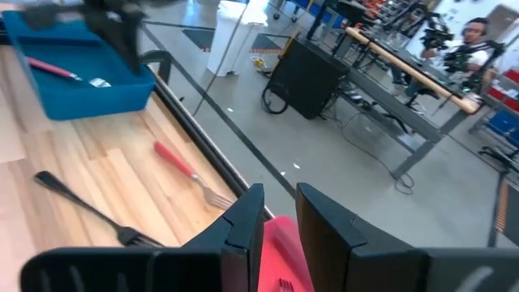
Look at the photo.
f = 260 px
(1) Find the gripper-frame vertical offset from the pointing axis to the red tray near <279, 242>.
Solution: down by 23.6 cm
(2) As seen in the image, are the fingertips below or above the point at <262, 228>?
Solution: above
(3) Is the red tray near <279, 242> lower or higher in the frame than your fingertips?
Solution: lower
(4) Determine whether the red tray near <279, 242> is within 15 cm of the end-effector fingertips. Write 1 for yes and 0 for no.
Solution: 0
